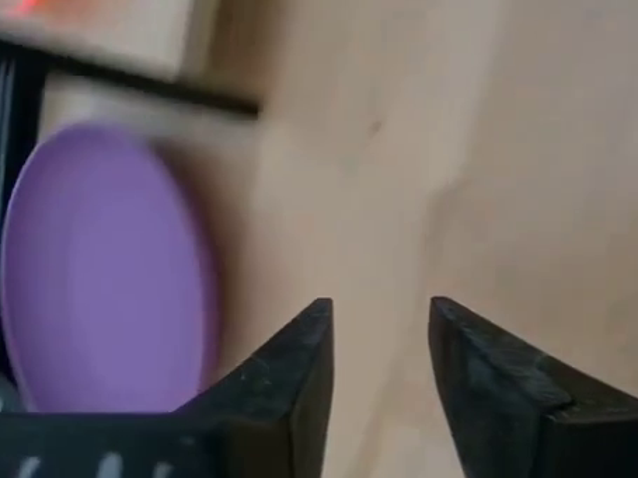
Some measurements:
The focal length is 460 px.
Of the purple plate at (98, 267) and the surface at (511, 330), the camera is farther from the purple plate at (98, 267).
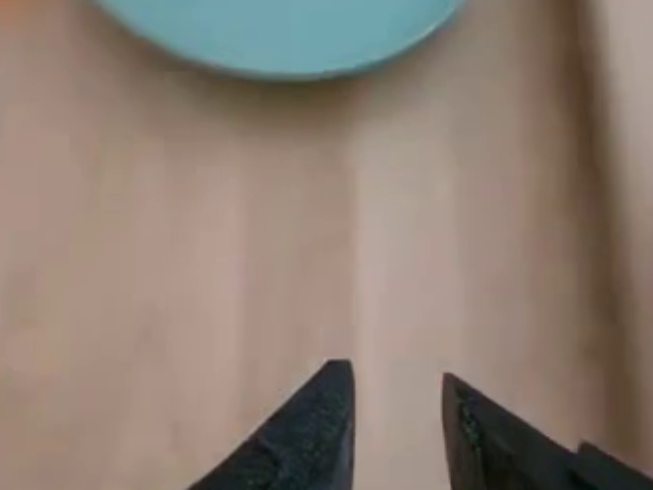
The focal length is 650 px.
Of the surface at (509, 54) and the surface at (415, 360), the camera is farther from the surface at (509, 54).
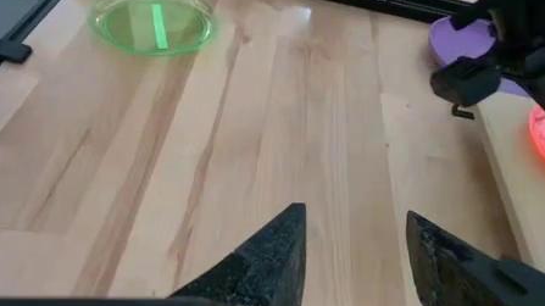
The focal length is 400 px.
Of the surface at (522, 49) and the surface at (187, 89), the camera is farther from the surface at (187, 89).
